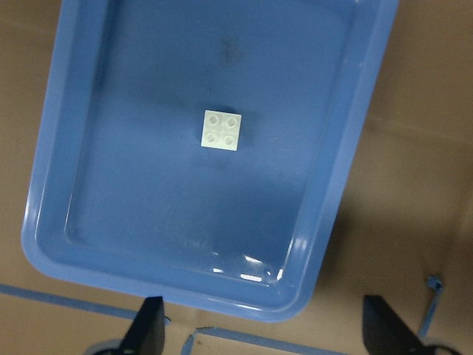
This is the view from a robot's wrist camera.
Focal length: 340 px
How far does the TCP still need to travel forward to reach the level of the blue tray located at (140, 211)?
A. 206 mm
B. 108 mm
A
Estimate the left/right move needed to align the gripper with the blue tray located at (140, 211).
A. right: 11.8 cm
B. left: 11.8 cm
B
